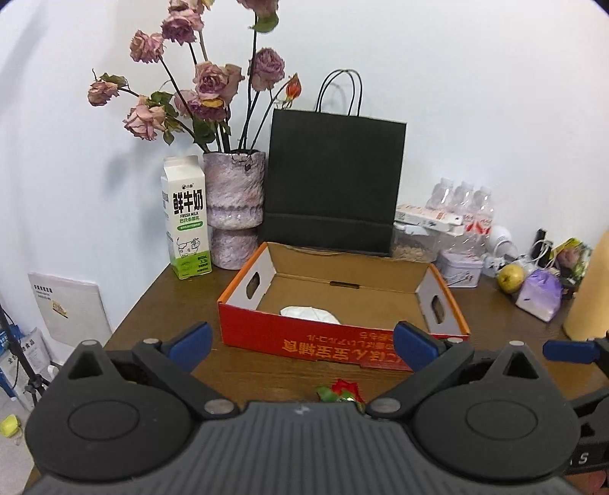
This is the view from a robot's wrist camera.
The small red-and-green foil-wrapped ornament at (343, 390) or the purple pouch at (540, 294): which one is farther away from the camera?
purple pouch
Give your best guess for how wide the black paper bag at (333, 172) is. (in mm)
252
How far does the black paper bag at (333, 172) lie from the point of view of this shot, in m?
0.514
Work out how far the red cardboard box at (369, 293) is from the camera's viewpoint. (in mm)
538
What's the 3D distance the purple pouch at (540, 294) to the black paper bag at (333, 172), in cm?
52.2
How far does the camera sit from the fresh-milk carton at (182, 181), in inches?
18.4
